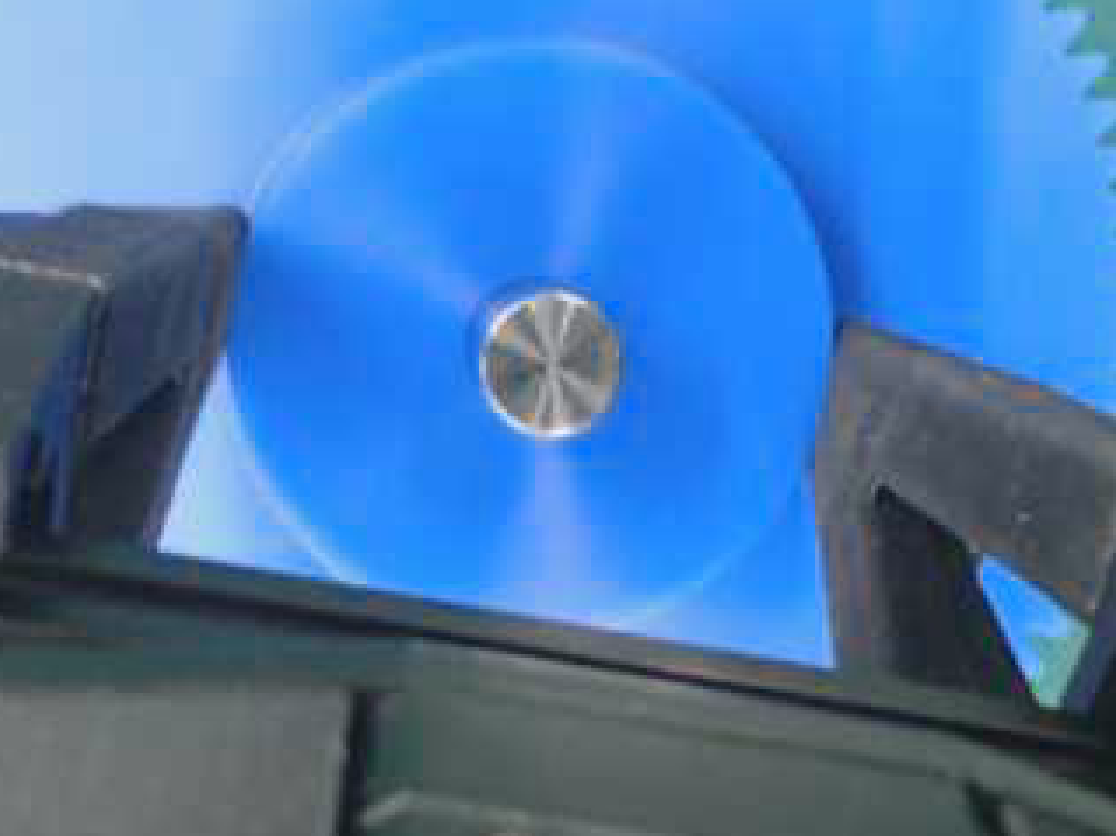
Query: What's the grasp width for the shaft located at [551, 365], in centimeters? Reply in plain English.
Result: Width-wise, the shaft located at [551, 365] comes in at 1.1 cm.
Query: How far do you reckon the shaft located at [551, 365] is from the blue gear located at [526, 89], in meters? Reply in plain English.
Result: The estimated distance from the blue gear located at [526, 89] to the shaft located at [551, 365] is 0.022 m.
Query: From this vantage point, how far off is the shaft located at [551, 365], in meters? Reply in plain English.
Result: The range from the camera to the shaft located at [551, 365] is 0.181 m.
